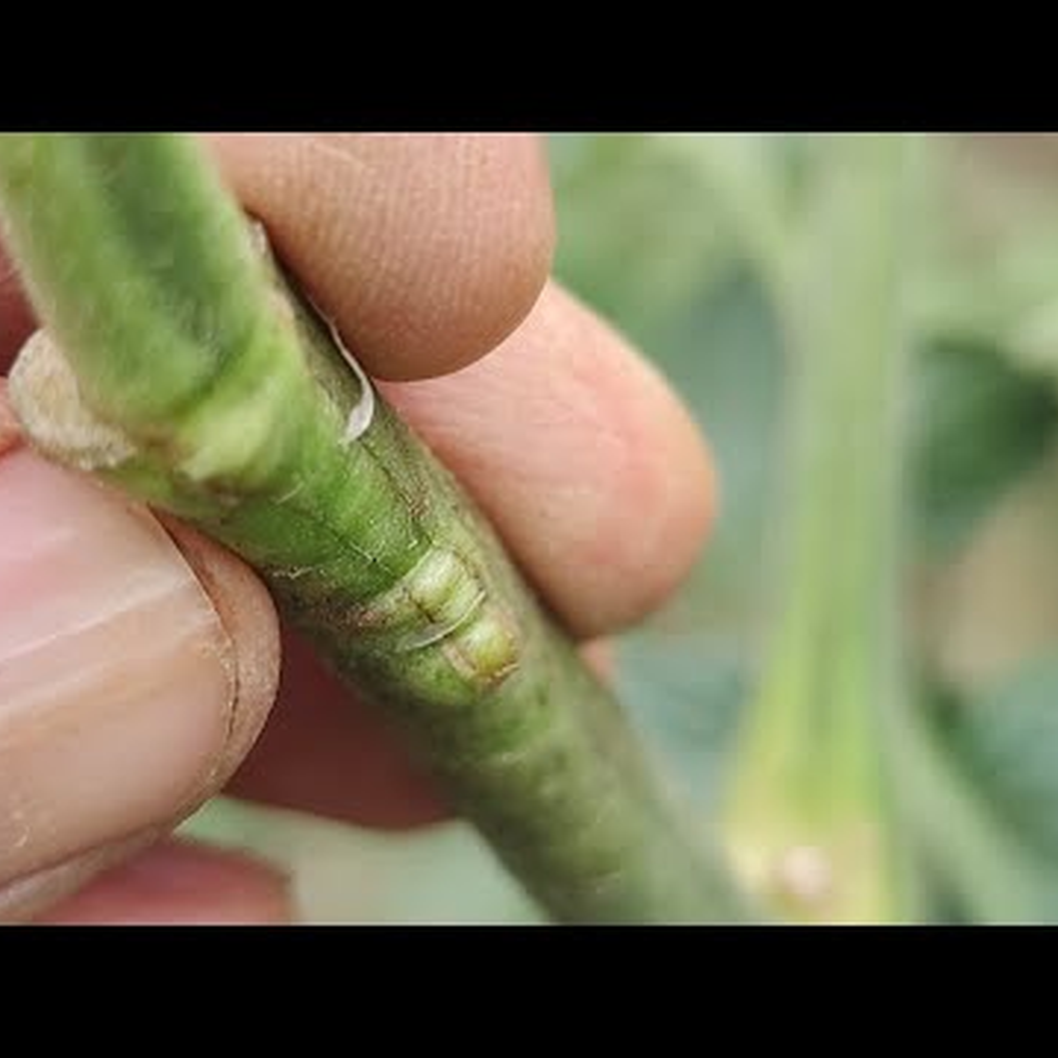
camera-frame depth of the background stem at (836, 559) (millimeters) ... 197
